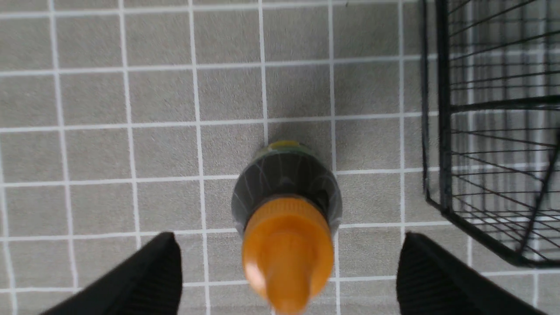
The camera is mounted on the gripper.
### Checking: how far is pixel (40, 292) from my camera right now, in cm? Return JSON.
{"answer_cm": 29.6}

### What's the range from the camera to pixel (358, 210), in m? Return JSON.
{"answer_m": 0.287}

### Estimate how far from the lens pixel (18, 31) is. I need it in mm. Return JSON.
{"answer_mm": 285}

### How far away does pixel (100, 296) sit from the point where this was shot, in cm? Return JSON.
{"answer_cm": 8.0}

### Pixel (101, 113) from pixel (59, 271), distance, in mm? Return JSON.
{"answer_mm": 121}

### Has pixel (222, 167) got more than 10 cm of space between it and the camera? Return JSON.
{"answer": true}

